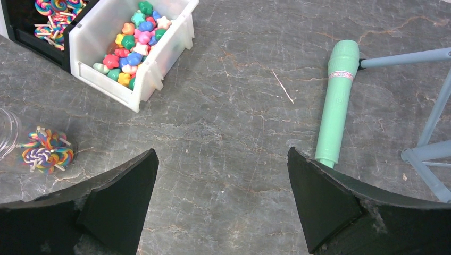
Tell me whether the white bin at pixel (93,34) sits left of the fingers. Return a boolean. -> True
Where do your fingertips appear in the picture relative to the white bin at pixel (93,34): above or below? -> Below
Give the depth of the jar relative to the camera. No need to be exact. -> 282 mm
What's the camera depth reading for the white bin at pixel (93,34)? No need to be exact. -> 331 mm
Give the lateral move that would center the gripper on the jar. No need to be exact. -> Left 231 mm
